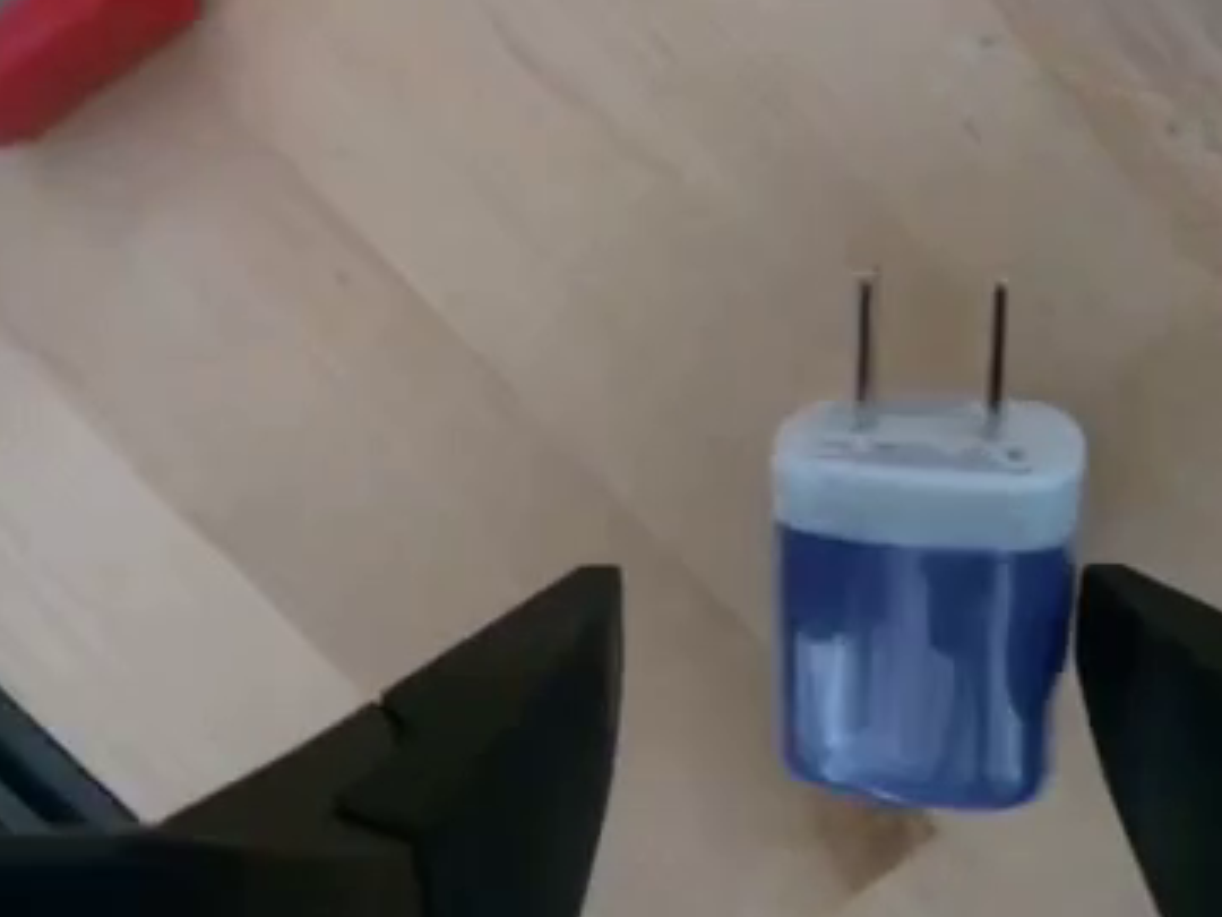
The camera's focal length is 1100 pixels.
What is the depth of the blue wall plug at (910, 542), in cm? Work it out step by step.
Actual size ≈ 2.7 cm
Edge pixels: (775, 536), (1076, 551)
Size in the image = √((1076 − 775)² + (551 − 536)²) = 301 px
Distance = focal length × actual size ÷ size in the image = 1100 × 2.7 ÷ 301 = 9.9 cm
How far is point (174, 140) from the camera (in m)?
0.132
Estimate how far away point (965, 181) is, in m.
0.119
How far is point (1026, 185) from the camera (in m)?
0.118
